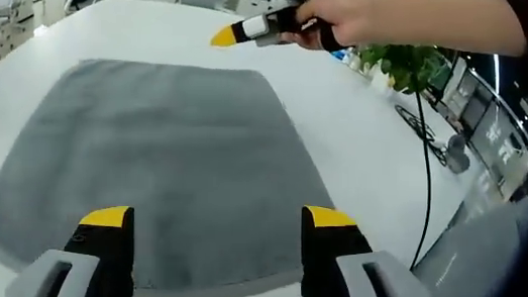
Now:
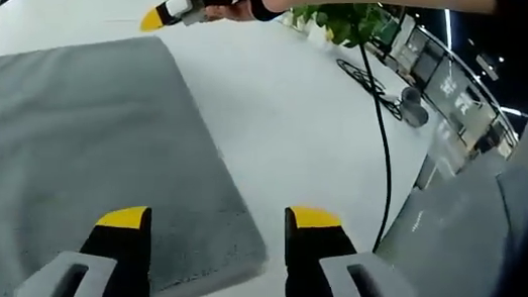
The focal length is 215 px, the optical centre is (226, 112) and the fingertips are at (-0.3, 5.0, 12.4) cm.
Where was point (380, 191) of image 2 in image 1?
[418, 227]
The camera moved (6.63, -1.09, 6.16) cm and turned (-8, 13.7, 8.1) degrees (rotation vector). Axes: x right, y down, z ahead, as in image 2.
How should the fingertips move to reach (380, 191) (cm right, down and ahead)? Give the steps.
Same point in image 1: (418, 227)
Lens distortion: too large to triangulate
Depth by eye: about 24.2 cm
Right of the camera: about 23.0 cm
Down from the camera: about 11.7 cm
From the fingertips = (right, down, depth) - fingertips = (23.0, 11.7, 24.2) - (-0.3, 5.0, 12.4) = (23.3, 6.7, 11.8) cm
Is that point where the fingertips would close? no
